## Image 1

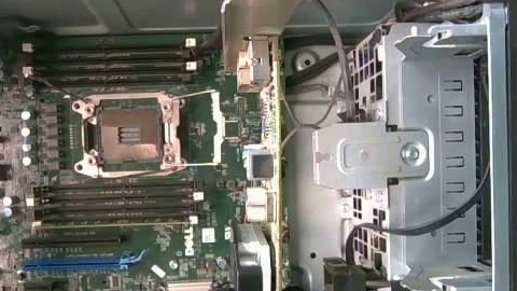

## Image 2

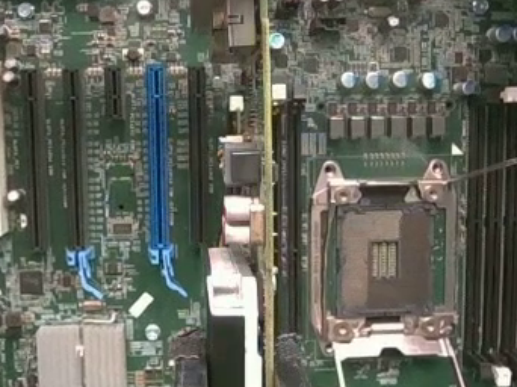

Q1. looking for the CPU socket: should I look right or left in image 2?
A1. right

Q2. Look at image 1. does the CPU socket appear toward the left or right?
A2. left

